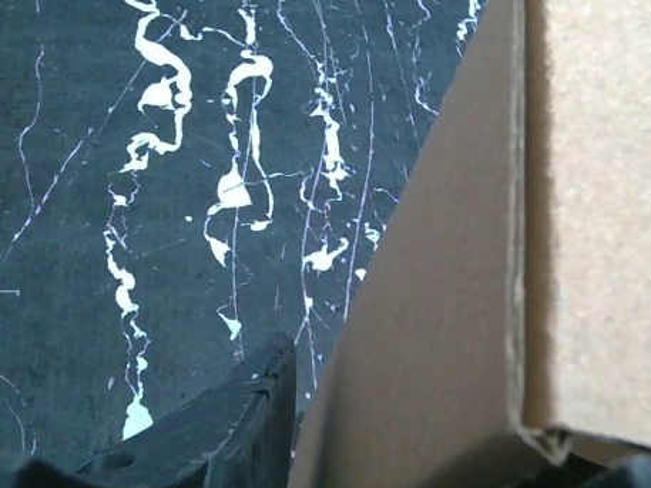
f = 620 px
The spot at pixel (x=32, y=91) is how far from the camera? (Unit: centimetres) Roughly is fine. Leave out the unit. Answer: 28
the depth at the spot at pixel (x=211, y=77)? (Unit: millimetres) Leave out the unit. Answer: 298
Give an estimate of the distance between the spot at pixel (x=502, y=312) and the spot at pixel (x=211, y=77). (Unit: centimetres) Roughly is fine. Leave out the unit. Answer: 27
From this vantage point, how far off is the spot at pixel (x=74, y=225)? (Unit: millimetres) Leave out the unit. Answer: 244
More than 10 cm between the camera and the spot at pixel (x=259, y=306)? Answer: yes
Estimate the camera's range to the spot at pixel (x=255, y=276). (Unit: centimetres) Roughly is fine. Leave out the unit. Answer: 24
